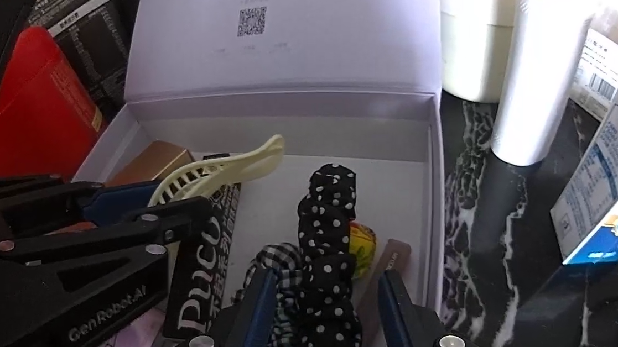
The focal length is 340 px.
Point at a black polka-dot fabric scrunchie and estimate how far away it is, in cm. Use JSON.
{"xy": [332, 329], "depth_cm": 12.6}
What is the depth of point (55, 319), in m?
0.057
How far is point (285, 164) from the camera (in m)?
0.229
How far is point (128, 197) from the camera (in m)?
0.150
